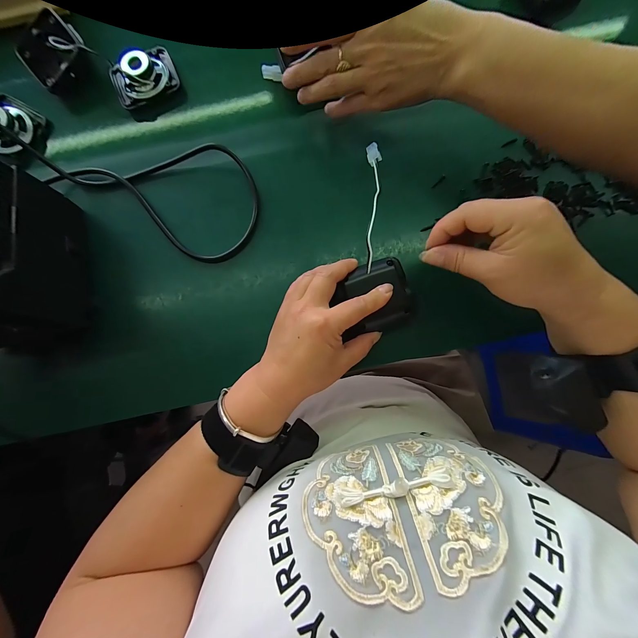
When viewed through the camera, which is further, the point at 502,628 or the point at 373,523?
the point at 373,523

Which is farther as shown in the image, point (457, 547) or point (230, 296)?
point (230, 296)

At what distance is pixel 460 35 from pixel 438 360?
382 mm

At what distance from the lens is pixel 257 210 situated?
0.296 meters

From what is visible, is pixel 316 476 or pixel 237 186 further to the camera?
pixel 237 186

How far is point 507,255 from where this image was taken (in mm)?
194

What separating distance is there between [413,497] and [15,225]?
0.376 metres

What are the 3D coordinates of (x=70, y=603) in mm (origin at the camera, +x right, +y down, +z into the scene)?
(-180, 205, 198)

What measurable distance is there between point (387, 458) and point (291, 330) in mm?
129

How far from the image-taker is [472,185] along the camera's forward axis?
29.5 centimetres

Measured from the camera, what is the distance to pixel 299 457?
0.821ft

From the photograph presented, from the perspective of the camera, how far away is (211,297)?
289mm

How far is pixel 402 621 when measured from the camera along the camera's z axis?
5.64 inches

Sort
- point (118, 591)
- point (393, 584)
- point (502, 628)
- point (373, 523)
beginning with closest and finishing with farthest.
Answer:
point (502, 628) < point (393, 584) < point (373, 523) < point (118, 591)

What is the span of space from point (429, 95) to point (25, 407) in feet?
1.839

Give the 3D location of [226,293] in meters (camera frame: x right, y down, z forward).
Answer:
(-0.098, -0.027, 0.289)

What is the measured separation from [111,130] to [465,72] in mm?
379

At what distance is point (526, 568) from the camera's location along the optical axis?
0.151 m

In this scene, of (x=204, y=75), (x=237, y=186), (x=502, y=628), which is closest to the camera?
(x=502, y=628)

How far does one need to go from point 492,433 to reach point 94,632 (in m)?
0.482

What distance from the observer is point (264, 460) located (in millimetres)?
244

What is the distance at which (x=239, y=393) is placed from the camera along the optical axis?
0.233 meters

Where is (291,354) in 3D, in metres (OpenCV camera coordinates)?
(-0.022, 0.028, 0.221)
